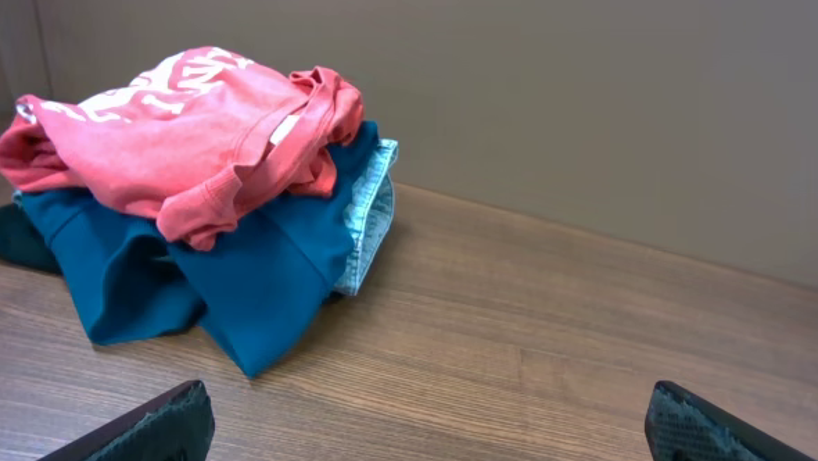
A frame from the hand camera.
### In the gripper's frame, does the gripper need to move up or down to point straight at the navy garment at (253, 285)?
down

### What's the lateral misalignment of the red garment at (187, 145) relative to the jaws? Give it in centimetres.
left: 15.4 cm

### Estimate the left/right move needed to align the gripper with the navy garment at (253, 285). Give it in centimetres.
left: 11.8 cm

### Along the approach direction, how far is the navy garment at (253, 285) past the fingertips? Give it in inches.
7.1 in

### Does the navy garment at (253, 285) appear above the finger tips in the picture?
yep

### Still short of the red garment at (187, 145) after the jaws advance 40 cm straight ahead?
nope

